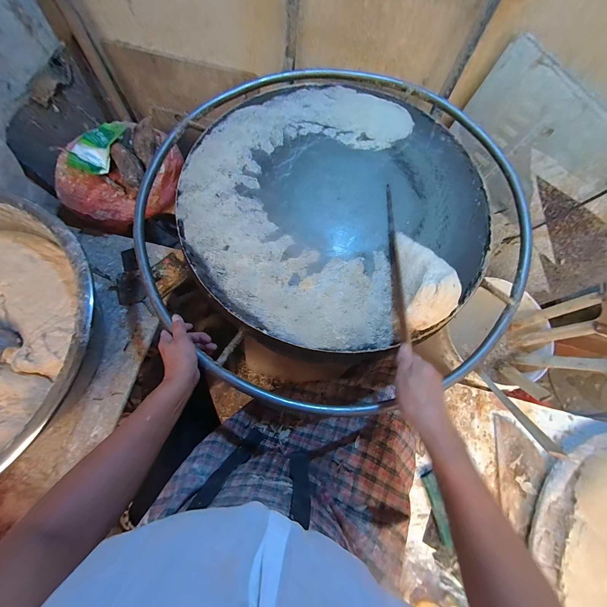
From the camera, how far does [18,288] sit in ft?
1.860

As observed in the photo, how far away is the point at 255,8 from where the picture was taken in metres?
0.707

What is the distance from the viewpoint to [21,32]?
2.357 feet

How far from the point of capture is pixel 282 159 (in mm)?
549

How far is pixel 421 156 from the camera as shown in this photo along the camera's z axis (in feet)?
1.882

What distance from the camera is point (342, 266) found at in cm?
48.1

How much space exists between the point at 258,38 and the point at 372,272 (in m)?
0.818

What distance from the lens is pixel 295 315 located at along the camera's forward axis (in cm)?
45.2

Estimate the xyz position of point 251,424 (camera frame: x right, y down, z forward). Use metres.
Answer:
(-0.115, 0.269, 0.575)

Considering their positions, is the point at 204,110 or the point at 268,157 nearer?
the point at 268,157

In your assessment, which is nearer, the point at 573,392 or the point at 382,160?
the point at 382,160

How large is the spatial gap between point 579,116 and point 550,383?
1.239 m

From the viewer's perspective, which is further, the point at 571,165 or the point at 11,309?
the point at 571,165

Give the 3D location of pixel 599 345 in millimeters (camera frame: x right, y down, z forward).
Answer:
(1145, 164, 998)

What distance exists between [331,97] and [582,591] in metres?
1.093

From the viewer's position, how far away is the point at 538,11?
1.968 ft

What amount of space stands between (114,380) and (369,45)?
1085 mm

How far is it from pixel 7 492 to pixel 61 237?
21.05 inches

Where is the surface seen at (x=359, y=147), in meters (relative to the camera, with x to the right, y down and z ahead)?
(0.123, -0.344, 0.571)

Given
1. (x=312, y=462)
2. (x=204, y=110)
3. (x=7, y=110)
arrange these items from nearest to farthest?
(x=312, y=462) < (x=204, y=110) < (x=7, y=110)

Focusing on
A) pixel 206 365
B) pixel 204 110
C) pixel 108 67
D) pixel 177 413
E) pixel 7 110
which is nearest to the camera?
pixel 177 413

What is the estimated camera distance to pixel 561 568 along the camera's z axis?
47.5cm

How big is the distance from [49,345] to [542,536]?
41.23 inches
